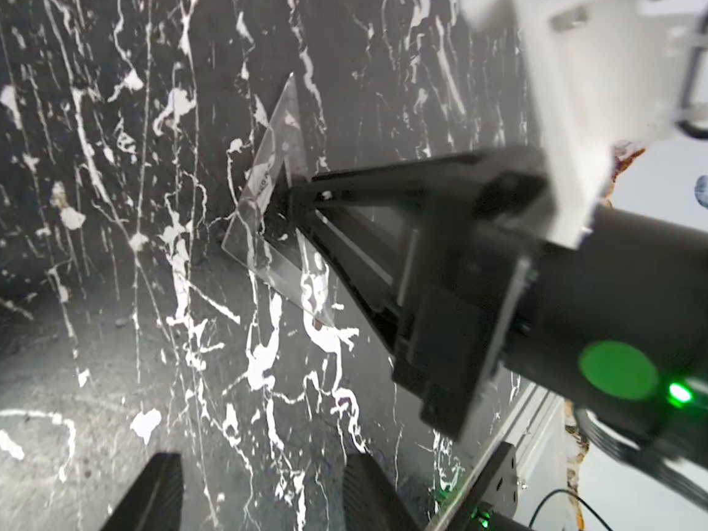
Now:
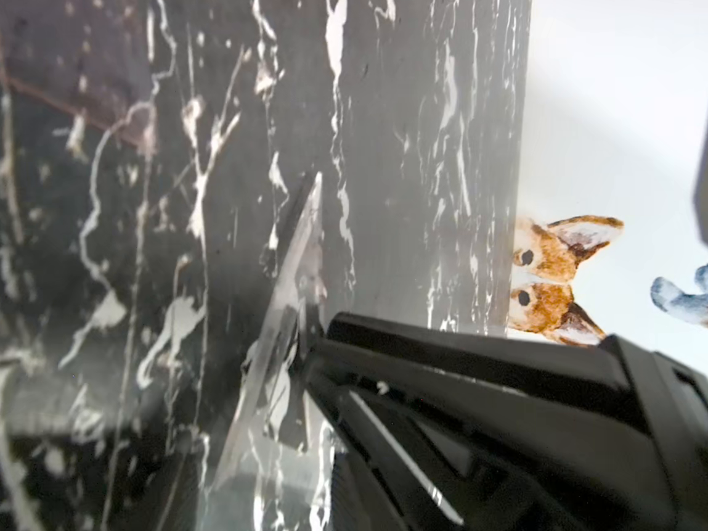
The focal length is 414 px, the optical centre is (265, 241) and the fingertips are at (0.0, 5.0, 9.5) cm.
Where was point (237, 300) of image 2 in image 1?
[219, 104]
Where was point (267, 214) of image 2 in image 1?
[237, 53]
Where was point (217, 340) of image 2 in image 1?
[206, 126]
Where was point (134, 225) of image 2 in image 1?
[144, 35]
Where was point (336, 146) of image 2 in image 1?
[295, 18]
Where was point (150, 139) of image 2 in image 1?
out of view
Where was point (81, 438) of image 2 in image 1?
[122, 148]
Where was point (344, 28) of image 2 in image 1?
out of view
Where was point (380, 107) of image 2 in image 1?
out of view
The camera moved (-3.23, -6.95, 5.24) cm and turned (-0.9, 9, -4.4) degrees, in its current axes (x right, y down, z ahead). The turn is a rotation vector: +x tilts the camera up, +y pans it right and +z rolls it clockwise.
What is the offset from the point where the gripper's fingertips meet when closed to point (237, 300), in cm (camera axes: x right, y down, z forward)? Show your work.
Same point in image 1: (219, 104)
Lens distortion: small
Corrected for the turn = (219, 104) rotated by (0.9, -9, 4.4) degrees = (163, 87)
Shift in y = 87 - 300 = -213 px
Pixels from centre = 87 - 241 = -154 px
Depth = (focal length * move down - pixels from centre * move ahead) / shift = (414 * (-6.95) - (-154) * 5.24) / (-213) = (-2877.3 - (-806.96)) / (-213) = -2070.34 / (-213) = 9.7 cm
Right of the camera = (x - centre x) * depth / focal length = (237 - 265) * 9.7 / 414 = -0.7 cm
Down from the camera = (y - centre y) * depth / focal length = (300 - 241) * 9.7 / 414 = 1.4 cm
Offset = (right, down, depth) - fingertips = (-0.7, 1.4, 9.7) - (0.0, 5.0, 9.5) = (-0.7, -3.6, 0.2) cm
Between the fingers? no
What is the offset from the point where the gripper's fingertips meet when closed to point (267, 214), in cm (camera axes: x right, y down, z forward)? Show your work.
Same point in image 1: (237, 53)
Lens distortion: small, but non-square pixels can throw off triangulation
Depth by eye ~ 11.2 cm
Right of the camera = (x - centre x) * depth / focal length = (267 - 265) * 11.2 / 414 = 0.1 cm
Down from the camera = (y - centre y) * depth / focal length = (214 - 241) * 11.2 / 414 = -0.7 cm
Offset = (right, down, depth) - fingertips = (0.1, -0.7, 11.2) - (0.0, 5.0, 9.5) = (0.1, -5.7, 1.7) cm
Between the fingers? no
